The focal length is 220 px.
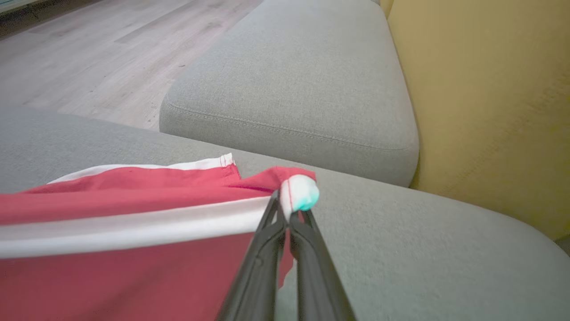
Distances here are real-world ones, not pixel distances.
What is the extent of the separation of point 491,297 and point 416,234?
8.8 centimetres

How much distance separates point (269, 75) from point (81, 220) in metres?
0.417

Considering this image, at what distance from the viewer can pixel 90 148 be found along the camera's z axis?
0.965 feet

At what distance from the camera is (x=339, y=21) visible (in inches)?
28.79

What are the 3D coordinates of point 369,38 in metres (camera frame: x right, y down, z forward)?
(0.263, -0.439, 0.677)

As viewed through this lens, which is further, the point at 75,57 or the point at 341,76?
the point at 75,57

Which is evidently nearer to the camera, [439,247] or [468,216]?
[439,247]

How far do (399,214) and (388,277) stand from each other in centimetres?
8.8

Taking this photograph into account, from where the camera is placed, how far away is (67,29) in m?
1.448

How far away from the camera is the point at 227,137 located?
17.13 inches

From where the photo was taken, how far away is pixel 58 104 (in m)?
0.936

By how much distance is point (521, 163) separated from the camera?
0.303 metres

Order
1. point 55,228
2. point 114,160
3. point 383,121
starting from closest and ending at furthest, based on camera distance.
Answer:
point 55,228, point 114,160, point 383,121

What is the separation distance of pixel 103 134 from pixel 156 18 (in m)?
1.926

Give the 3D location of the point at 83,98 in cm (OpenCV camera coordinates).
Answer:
(-92.9, -37.1, 97.3)

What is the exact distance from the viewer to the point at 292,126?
416 millimetres

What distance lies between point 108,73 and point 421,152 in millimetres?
1463

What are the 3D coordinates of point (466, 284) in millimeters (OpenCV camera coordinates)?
(184, 107, 217)

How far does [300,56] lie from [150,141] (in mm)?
393

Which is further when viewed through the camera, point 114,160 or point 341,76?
point 341,76

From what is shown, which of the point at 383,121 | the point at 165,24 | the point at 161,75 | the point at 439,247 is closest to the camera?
the point at 439,247

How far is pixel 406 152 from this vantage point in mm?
420

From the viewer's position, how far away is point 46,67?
112.3 centimetres
